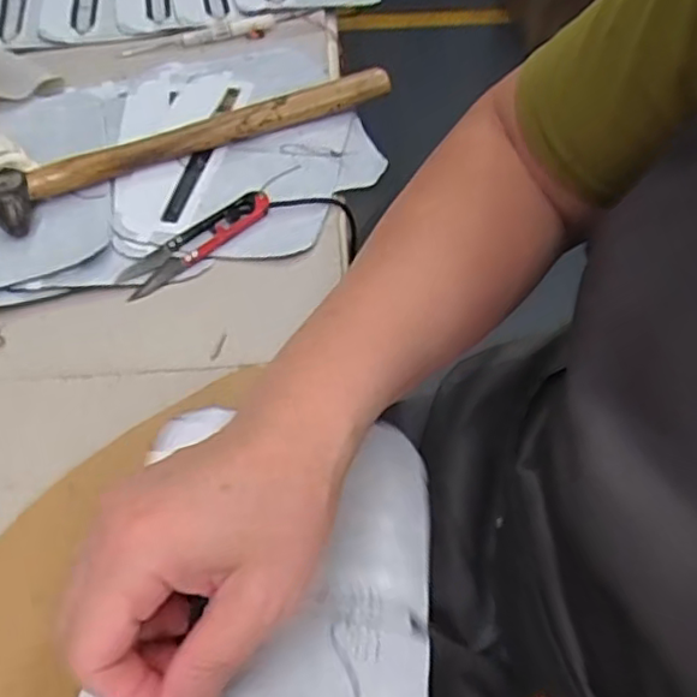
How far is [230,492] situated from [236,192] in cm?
26.2

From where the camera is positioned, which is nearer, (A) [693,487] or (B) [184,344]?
(A) [693,487]

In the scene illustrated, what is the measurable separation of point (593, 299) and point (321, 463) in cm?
13.6

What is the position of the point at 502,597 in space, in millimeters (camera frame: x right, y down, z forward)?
(97, 157, 455)

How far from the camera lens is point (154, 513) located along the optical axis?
0.780 ft

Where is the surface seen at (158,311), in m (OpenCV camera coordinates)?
(-0.109, -0.021, 0.412)

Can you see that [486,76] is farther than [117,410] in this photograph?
Yes

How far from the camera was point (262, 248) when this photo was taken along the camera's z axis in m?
0.436

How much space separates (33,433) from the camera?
0.361 meters

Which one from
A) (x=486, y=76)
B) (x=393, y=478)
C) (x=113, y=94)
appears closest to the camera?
(x=393, y=478)

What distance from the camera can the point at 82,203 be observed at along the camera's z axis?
1.520 feet

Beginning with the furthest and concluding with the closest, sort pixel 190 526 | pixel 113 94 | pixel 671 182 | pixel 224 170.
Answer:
1. pixel 113 94
2. pixel 224 170
3. pixel 671 182
4. pixel 190 526

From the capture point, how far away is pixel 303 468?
0.257 metres

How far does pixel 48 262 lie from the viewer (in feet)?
1.399

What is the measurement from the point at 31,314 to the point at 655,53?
340 mm

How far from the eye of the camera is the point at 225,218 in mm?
447

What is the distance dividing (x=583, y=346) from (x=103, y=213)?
30.5 centimetres

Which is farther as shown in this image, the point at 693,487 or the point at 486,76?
the point at 486,76

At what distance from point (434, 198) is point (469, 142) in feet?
0.143

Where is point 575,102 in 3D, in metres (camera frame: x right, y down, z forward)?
(0.100, -0.108, 0.317)

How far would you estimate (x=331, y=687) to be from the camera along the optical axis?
268 mm

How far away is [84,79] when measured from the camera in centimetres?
57.0

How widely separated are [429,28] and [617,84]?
212.3cm
